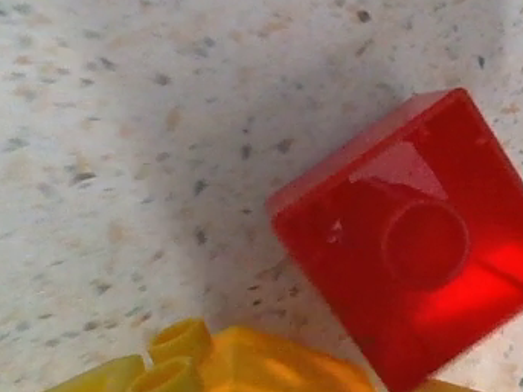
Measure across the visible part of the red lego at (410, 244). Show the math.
Actual span ≈ 3.1 cm
Opposite edges: (329, 302), (516, 170)
Apparent span = √((516 − 329)² + (302 − 170)²) = 229 px
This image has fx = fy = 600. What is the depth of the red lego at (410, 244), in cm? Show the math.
Distance from the camera = focal length × actual span ÷ apparent span = 600 × 3.1 ÷ 229 = 8.1 cm
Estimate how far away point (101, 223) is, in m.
0.100
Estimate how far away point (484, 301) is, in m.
0.083
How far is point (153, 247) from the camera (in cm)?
10.1
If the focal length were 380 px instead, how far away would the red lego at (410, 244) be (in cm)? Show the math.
Distance from the camera = focal length × actual span ÷ apparent span = 380 × 3.1 ÷ 229 = 5.1 cm
